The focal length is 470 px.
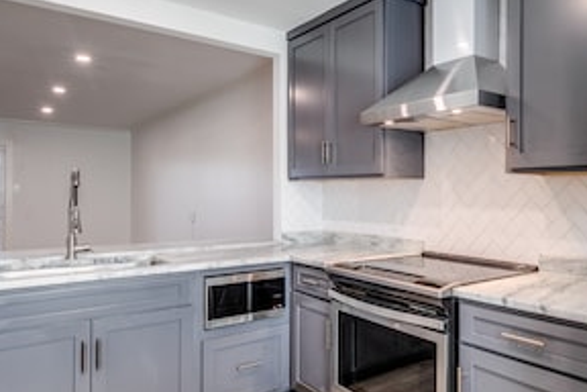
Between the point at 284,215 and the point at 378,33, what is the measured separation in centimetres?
153

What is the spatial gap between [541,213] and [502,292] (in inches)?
27.0

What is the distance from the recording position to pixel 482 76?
6.69 feet

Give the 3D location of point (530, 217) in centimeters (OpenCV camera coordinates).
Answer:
(119, 11, 215)

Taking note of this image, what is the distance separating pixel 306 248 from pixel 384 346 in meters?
1.38

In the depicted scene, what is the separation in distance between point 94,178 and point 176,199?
7.56 ft

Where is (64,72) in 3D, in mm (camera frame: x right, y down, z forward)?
(-2137, -1213, 5236)

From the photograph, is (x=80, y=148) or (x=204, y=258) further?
(x=80, y=148)

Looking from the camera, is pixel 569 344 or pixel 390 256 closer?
pixel 569 344

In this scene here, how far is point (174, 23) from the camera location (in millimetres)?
3230

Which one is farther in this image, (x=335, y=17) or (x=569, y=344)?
(x=335, y=17)

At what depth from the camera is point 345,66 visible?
2.99 m

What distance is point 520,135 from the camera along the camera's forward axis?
184 centimetres

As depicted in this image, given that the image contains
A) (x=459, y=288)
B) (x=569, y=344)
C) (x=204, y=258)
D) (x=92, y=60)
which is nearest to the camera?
(x=569, y=344)

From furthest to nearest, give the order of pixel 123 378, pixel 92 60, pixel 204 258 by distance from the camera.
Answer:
pixel 92 60 → pixel 204 258 → pixel 123 378

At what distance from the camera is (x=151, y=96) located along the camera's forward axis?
6.34 m

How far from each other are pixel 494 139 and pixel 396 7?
977 mm

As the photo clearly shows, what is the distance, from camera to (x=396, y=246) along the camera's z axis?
3029 mm

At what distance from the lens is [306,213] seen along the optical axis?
3.74 metres

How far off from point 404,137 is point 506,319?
1.44 m

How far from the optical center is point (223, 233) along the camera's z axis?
5.88m

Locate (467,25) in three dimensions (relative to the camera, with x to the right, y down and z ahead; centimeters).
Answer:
(90, -86, 227)

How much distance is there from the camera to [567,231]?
1966 mm
